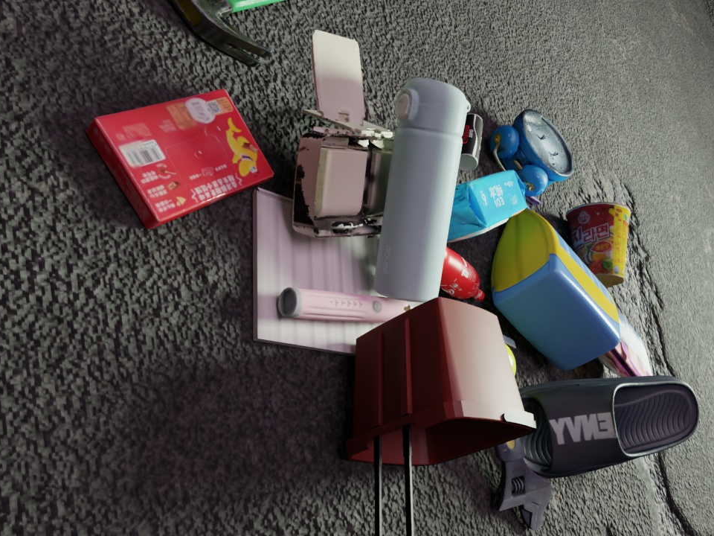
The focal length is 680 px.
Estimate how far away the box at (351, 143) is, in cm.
66.7
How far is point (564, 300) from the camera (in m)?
0.853
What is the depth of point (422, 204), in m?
0.625
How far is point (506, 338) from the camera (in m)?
0.788
